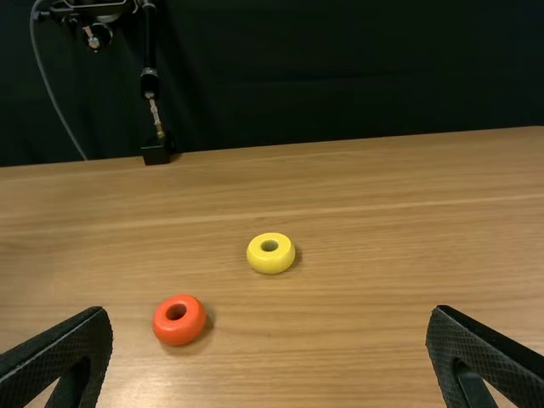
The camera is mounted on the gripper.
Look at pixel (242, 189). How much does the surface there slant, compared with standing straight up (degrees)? 90 degrees.
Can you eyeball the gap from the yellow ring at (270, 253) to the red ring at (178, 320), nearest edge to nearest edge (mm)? 66 mm.
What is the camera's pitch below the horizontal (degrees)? 32 degrees.
